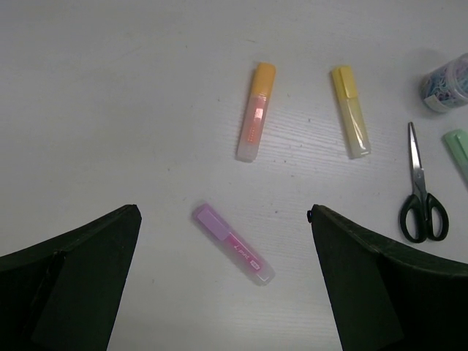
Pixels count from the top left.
Q: When shrinking the frame from the left edge only, which survives the crop longest, the black-handled scissors or the yellow highlighter at column 344, row 77?
[A] the yellow highlighter
[B] the black-handled scissors
A: [B] the black-handled scissors
Q: If the wrist camera were aimed at the black-handled scissors, which way should it pan to aim at the yellow highlighter at column 344, row 77, right or left?
[A] left
[B] right
A: [A] left
Q: After rotating this photo by 180 degrees, is the orange highlighter at column 264, row 78 to the left or right of the green highlighter at column 455, row 139?
[A] right
[B] left
A: [A] right
Q: In the camera's view, would moving the gripper a little to the left bring it sideways nearer to the green highlighter at column 455, row 139?
[A] no
[B] yes
A: [A] no
